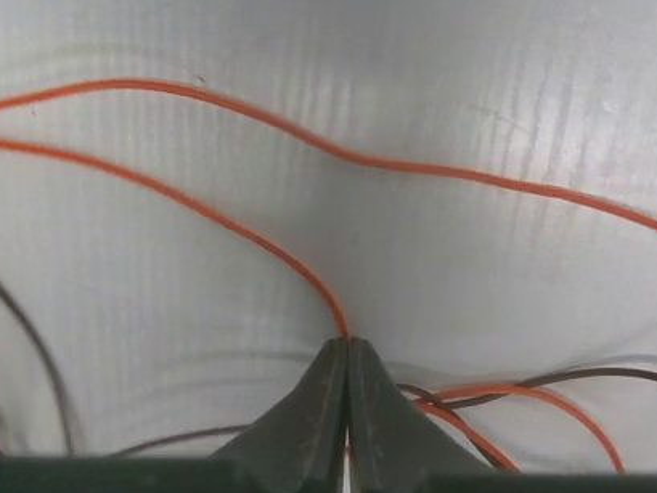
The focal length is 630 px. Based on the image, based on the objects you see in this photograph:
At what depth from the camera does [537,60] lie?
5.17 inches

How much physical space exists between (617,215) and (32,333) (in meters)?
0.144

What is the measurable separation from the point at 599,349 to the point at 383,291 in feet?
0.173

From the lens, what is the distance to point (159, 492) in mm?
33

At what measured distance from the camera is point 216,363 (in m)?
0.156

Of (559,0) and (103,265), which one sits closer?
(559,0)

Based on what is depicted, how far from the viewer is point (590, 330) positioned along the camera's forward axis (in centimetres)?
14.3

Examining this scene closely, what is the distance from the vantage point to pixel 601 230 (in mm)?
137

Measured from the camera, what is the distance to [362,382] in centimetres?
11.3

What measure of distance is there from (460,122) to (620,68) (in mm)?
34

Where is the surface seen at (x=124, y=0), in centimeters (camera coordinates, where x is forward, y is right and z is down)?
(13.8, -4.3, -5.2)

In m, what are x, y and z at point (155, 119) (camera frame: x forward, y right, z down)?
(0.144, -0.039, -0.028)

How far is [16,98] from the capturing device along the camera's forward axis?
0.480 feet

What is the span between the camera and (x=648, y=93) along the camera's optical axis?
13.0 centimetres

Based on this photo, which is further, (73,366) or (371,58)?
(73,366)

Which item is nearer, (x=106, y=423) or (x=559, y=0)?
(x=559, y=0)

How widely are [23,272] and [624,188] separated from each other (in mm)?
142

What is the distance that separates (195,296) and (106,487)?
12.1 cm

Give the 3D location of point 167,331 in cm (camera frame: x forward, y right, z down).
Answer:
(15.5, -4.0, 2.1)

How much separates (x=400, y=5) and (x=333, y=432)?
88mm

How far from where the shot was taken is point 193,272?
151 mm
